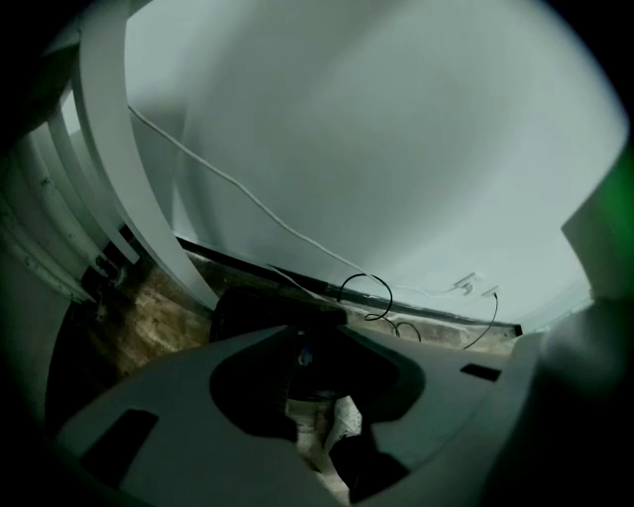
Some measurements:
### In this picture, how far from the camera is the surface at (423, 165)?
I'd say 20.0 cm.

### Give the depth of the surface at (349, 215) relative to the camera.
Estimated at 30.9 cm.

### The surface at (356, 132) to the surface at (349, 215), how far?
Close to 16.0 cm.

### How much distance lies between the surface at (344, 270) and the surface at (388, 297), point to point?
approx 27.3 cm

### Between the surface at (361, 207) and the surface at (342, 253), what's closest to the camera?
It's the surface at (361, 207).

